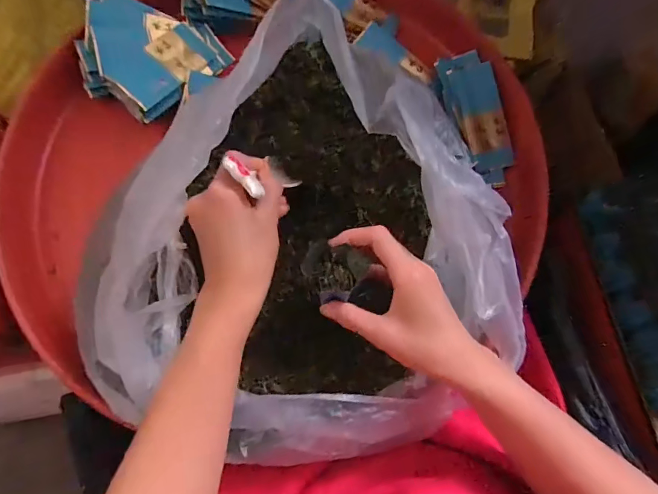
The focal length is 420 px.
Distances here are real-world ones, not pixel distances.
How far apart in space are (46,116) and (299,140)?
0.320 metres

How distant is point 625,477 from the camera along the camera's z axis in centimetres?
30.6

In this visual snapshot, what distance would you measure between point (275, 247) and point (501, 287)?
192 millimetres

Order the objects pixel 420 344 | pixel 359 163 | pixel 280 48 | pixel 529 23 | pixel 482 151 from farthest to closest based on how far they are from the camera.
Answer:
pixel 529 23
pixel 482 151
pixel 359 163
pixel 280 48
pixel 420 344

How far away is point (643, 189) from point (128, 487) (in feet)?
2.389

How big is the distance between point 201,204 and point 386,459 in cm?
28.0

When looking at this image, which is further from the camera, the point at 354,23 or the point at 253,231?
the point at 354,23

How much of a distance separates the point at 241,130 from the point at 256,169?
75mm

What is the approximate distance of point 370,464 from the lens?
383 mm

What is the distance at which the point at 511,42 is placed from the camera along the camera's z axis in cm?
74.3

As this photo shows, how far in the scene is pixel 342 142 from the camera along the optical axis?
0.427m

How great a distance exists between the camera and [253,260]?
329mm

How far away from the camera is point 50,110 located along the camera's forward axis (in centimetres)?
51.3

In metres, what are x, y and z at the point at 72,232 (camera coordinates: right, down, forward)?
(-0.311, -0.017, 0.515)

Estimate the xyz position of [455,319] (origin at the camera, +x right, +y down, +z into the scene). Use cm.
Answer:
(9.8, 5.6, 32.4)

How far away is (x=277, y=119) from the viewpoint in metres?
0.423

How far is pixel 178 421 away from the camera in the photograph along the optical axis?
289 mm

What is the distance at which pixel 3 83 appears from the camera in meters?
0.539

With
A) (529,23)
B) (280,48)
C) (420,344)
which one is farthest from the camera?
(529,23)

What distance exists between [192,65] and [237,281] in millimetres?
324

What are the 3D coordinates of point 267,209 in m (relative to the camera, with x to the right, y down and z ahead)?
(-0.050, -0.031, 0.345)

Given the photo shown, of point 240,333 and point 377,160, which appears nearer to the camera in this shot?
point 240,333

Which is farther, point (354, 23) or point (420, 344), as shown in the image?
point (354, 23)
